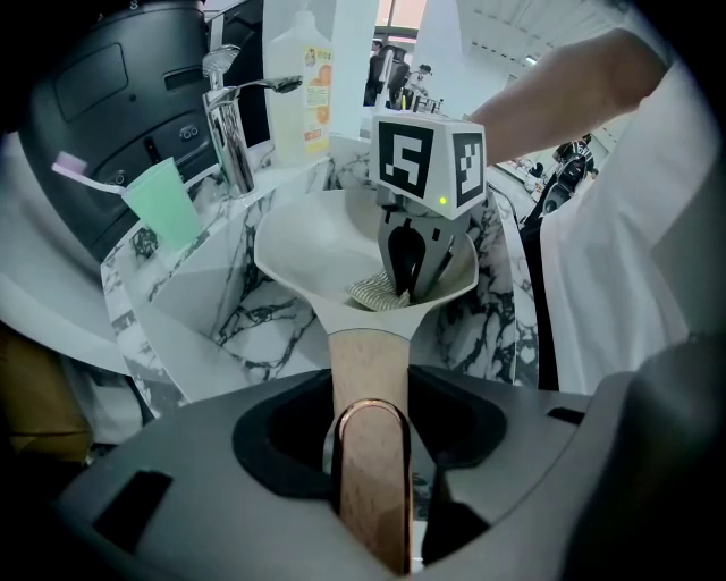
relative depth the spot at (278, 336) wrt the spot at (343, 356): 5.7 inches
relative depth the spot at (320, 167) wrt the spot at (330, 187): -2.7 inches
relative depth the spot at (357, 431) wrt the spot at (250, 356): -6.2 inches
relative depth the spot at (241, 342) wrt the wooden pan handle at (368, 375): 5.5 inches
